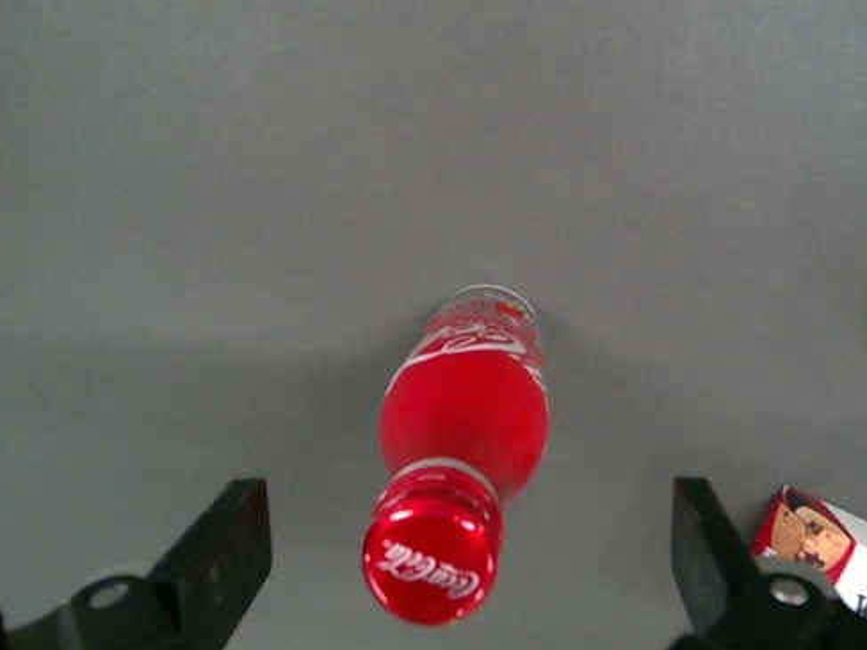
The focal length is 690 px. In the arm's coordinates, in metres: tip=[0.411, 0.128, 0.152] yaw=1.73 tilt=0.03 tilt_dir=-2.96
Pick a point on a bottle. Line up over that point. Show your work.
Bottle: at (465, 415)
Spot straight below the gripper: (463, 491)
Gap right in the image ≈ -0.002 m
Gap up in the image ≈ 0.008 m
Image right, in the arm's axes = (cos(yaw), sin(yaw)) = (cos(1.73), sin(1.73)) = (-0.159, 0.987)
Image up, in the arm's axes = (-sin(yaw), cos(yaw)) = (-0.987, -0.159)
Move = gap right * image right + gap up * image up = -0.002 * (-0.159, 0.987) + 0.008 * (-0.987, -0.159) = (-0.008, -0.003) m
Target = tip + move = (0.411, 0.128) + (-0.008, -0.003) = (0.403, 0.125) m
Distance to move = sqrt((-0.008)^2 + (-0.003)^2) = 0.009 m
Lined up already (within 0.02 m)? 0.009 < 0.02, so yes
